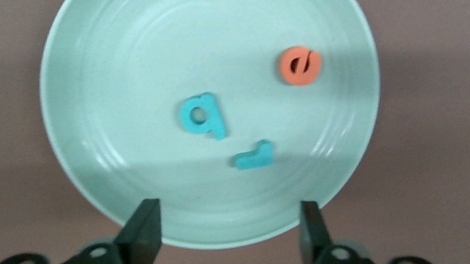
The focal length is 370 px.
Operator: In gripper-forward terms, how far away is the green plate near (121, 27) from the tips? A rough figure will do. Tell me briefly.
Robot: Approximately 7 cm.
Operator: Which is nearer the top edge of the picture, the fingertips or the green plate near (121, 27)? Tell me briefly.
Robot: The green plate near (121, 27) is closer to the top edge than the fingertips.
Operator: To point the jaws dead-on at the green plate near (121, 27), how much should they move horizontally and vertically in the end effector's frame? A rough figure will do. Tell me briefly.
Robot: Shift 7 cm left and 9 cm up.
